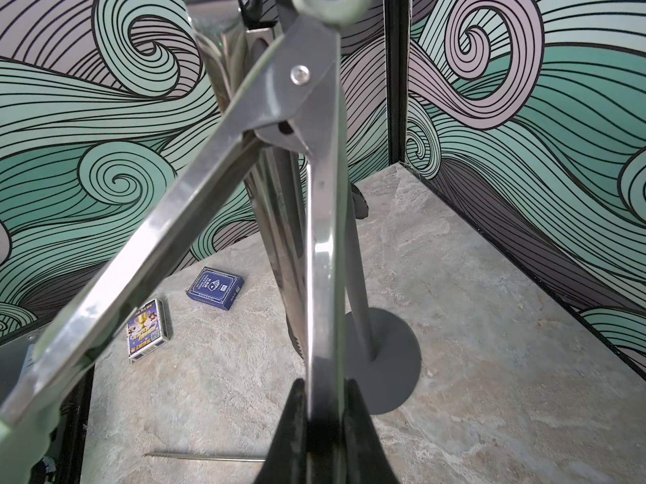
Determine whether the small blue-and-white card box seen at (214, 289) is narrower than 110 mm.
Yep.

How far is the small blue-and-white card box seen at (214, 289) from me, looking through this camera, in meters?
From the viewpoint of this photo, the small blue-and-white card box seen at (214, 289) is 0.508 m away.

